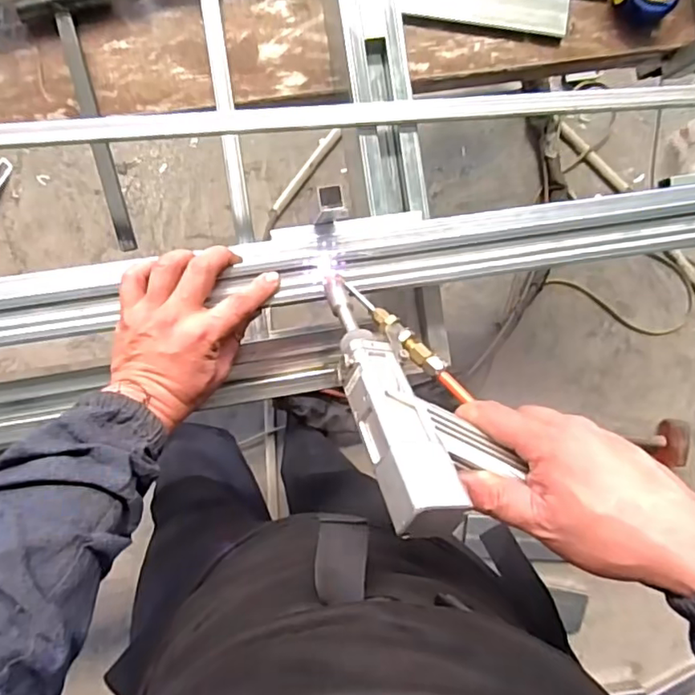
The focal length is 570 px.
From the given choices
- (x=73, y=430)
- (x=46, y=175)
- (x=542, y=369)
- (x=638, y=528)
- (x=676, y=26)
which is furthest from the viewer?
(x=542, y=369)

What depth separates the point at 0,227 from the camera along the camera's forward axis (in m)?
1.201

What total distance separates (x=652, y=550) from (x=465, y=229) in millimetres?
304

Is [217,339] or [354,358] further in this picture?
[217,339]

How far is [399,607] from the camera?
32.2cm

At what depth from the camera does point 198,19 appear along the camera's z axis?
0.597m

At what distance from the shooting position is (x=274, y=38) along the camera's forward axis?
0.611 meters

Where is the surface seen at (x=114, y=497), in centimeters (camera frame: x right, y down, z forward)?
(-16.2, 10.4, 39.4)

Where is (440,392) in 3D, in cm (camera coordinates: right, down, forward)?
(22.0, 10.5, 136.8)

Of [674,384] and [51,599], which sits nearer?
[51,599]

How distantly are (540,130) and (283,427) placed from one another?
91.2 centimetres

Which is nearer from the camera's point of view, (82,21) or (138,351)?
(138,351)

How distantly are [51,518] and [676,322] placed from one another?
1.471 m

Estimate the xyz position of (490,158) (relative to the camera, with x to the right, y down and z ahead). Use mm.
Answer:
(340, -453, 1339)

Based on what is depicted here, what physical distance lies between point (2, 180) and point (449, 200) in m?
1.006

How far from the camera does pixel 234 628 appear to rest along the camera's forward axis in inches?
13.67

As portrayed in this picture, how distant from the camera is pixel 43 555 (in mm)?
327

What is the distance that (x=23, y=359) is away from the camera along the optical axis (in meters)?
1.232

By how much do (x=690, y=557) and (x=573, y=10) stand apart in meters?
0.612

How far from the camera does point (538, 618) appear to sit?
49.6 centimetres

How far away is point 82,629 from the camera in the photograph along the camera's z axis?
1.166 ft

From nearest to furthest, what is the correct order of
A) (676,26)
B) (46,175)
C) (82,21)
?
1. (82,21)
2. (676,26)
3. (46,175)

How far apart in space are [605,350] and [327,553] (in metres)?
1.240
